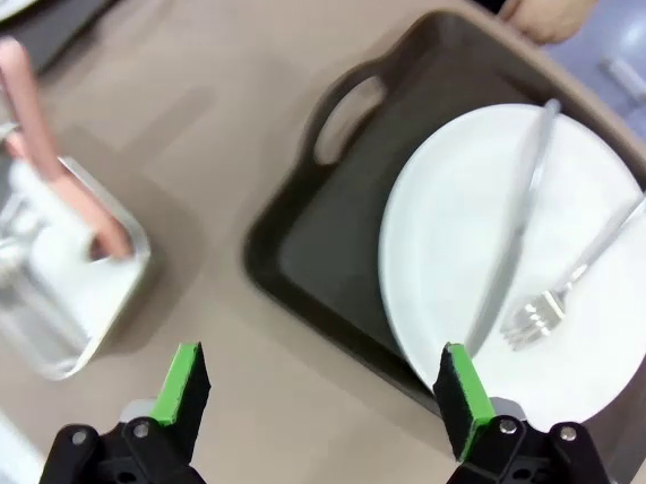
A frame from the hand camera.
Estimate the distance between the camera and the knife located at (515, 247). (Unit: centimetres) A rough figure will do.
30
Which of point (558, 270) and point (601, 44) is the camera farther from?
point (601, 44)
Point (214, 258): less than 20 centimeters from camera? (yes/no)
No
What's the distance from my viewpoint to point (364, 134), in centimetres? A rough figure will do.
31
What's the camera depth reading for point (548, 250), in centimetres? A rough figure will do.
30
Tell me the distance from the viewpoint to point (52, 295). (Unit: centimetres) A rough figure will do.
29
distance camera point (496, 373)
(Unit: centimetres) A rough figure will do.
28
